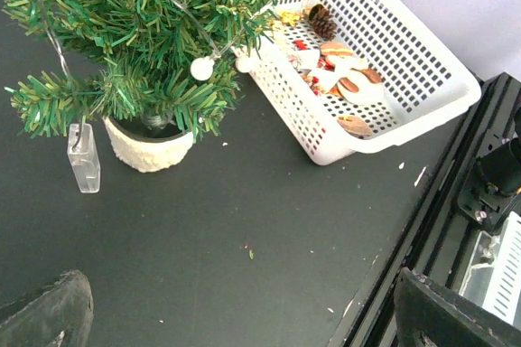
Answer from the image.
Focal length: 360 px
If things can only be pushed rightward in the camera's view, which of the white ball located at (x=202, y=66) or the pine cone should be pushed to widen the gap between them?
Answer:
The pine cone.
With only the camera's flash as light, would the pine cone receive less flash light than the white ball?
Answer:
Yes.
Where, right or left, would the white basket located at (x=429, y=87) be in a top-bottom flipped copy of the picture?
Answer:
Right.
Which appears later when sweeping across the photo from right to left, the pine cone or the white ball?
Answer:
The white ball.
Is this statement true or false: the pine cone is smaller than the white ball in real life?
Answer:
False.
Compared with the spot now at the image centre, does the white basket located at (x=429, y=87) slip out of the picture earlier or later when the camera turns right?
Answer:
Later.
